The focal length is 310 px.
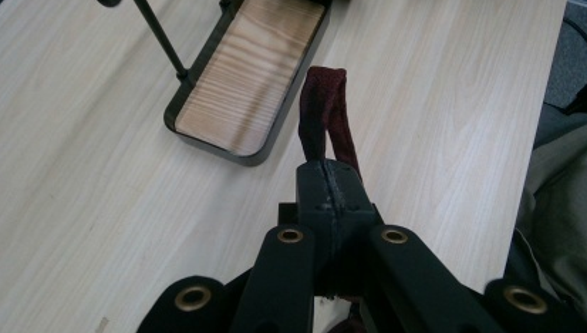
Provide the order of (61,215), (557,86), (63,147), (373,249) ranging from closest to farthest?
1. (373,249)
2. (61,215)
3. (63,147)
4. (557,86)

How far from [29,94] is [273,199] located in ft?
0.931

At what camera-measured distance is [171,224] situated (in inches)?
10.86

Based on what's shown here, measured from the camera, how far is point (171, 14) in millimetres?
350

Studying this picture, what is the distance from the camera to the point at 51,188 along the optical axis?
290 millimetres

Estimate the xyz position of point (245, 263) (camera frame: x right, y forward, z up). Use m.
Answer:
(-0.041, 0.264, -0.083)

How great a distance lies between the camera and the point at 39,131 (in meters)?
0.309

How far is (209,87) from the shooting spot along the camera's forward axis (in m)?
0.306

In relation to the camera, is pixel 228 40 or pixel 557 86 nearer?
pixel 228 40

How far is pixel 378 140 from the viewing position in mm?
294

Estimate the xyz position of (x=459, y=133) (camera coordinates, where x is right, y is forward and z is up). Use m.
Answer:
(0.159, 0.293, 0.032)

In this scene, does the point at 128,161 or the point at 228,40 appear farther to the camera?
the point at 228,40

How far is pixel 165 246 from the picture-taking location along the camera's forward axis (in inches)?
10.63

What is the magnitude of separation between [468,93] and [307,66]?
16.3 centimetres

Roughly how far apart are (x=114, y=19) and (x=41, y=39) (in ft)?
0.268

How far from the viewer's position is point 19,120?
31.5 centimetres

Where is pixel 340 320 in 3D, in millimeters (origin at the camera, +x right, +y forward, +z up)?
(38, 249, -125)

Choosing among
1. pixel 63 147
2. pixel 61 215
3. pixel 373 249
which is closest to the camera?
pixel 373 249

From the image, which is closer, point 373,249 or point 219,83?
point 373,249

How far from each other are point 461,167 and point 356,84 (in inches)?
5.02

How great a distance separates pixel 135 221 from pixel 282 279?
0.260 m

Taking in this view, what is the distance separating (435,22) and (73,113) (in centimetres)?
39.4

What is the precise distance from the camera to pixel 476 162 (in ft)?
0.929
